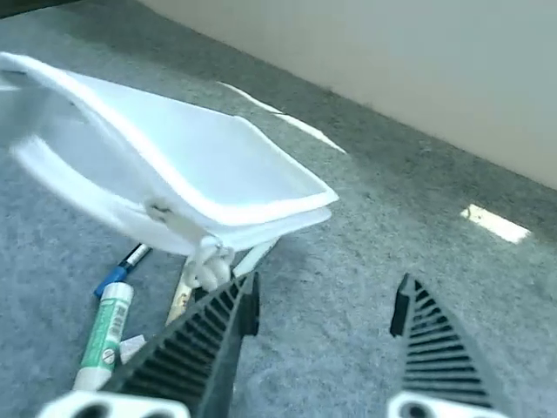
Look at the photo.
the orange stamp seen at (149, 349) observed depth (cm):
orange stamp not found
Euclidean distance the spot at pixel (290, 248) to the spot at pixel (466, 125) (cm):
29
